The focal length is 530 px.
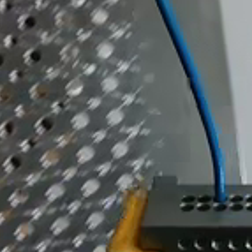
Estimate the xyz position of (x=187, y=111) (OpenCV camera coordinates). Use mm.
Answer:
(37, -9, 322)

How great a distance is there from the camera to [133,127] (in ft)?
1.055

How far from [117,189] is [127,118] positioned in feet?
0.139

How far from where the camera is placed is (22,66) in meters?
0.320

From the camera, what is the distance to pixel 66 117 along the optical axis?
32.1 cm

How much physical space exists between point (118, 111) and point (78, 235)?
76mm

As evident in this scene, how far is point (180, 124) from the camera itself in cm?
32.2

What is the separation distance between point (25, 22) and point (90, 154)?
0.276 ft

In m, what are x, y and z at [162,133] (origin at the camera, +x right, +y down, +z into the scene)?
(0.022, 0.004, 0.322)

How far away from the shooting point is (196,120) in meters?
0.322

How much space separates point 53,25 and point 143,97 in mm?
65

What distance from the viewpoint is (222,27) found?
32.2cm

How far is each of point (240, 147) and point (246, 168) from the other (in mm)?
14

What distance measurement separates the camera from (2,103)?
0.321 m

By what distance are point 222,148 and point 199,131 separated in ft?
0.059

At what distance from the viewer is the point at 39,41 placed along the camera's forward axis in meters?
0.320

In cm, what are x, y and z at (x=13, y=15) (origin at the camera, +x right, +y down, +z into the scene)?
(-6.2, -6.3, 32.0)

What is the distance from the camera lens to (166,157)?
322 mm
